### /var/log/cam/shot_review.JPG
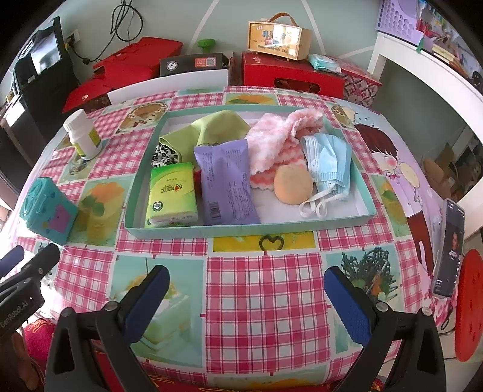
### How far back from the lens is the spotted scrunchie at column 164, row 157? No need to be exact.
roughly 9 inches

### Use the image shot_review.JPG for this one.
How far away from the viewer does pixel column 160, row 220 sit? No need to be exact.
roughly 6 inches

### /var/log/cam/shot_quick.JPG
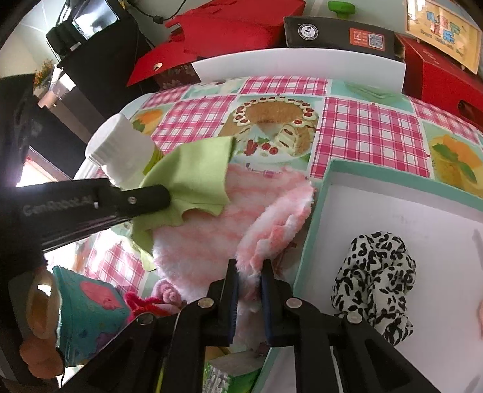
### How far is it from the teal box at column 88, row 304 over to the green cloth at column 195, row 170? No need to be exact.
roughly 6 inches

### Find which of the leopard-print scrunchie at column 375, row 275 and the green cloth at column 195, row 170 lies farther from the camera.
the green cloth

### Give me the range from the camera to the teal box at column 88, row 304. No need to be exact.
roughly 4 inches

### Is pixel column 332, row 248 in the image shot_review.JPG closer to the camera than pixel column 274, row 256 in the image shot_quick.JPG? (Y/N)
N

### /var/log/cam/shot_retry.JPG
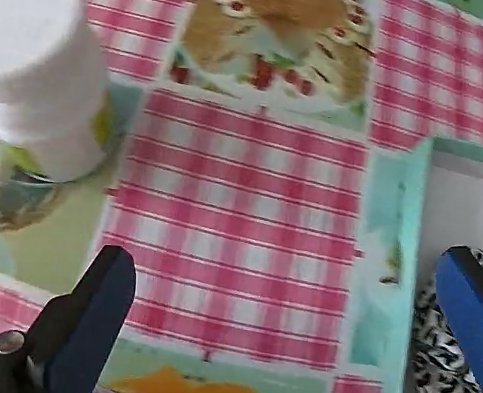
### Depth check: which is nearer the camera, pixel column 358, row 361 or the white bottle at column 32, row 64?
the white bottle at column 32, row 64

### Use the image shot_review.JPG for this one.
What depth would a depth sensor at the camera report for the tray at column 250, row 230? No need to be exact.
roughly 7 inches

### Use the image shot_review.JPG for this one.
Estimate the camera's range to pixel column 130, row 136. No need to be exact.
roughly 12 inches

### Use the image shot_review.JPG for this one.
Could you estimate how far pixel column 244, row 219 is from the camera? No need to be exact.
roughly 8 inches

